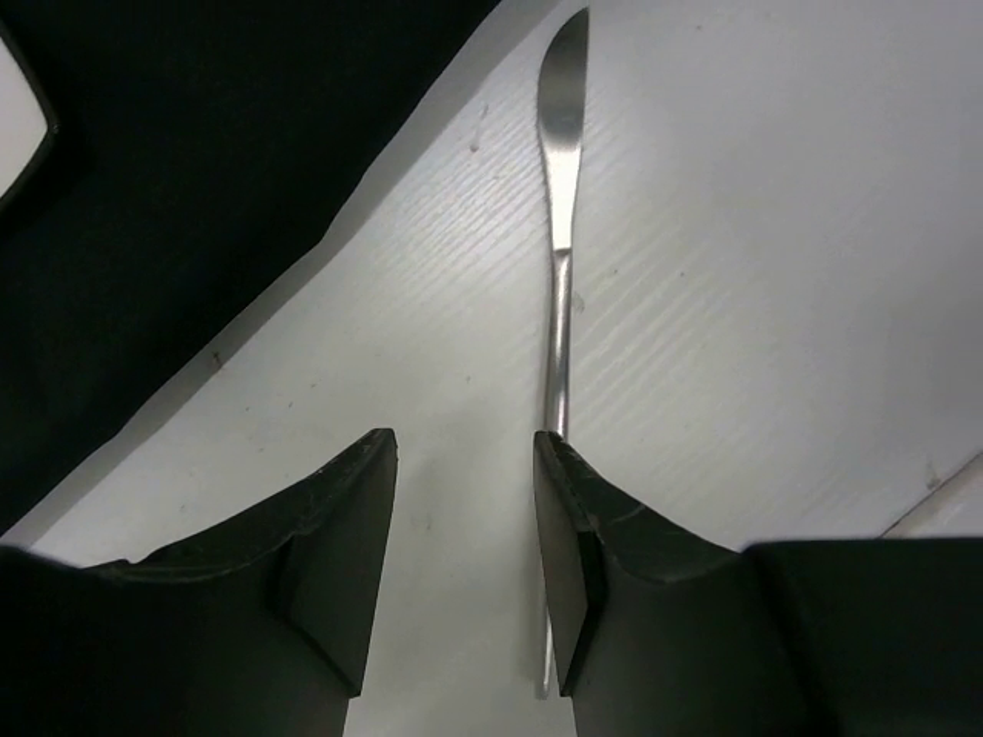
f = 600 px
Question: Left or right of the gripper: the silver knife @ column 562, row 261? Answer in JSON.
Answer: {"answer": "right"}

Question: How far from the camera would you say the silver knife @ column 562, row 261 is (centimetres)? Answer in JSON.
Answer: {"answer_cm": 18.9}

